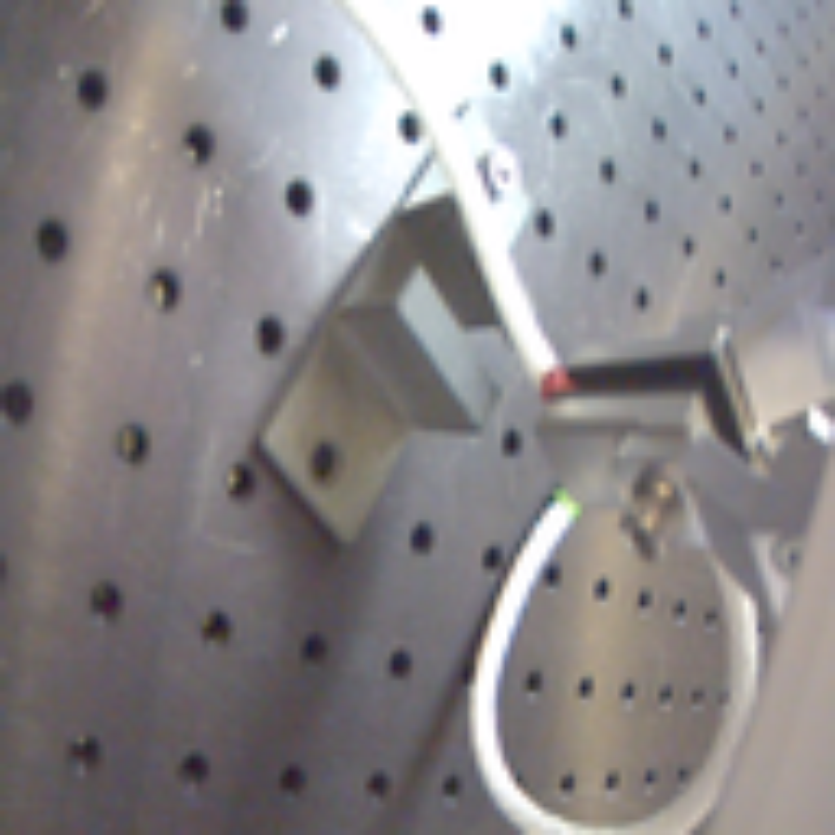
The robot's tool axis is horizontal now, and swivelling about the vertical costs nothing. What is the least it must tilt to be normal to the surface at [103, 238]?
90 degrees.
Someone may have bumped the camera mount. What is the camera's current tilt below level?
54 degrees.
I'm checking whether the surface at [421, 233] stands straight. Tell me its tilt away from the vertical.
10 degrees.
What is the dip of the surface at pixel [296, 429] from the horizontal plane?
1 degree.
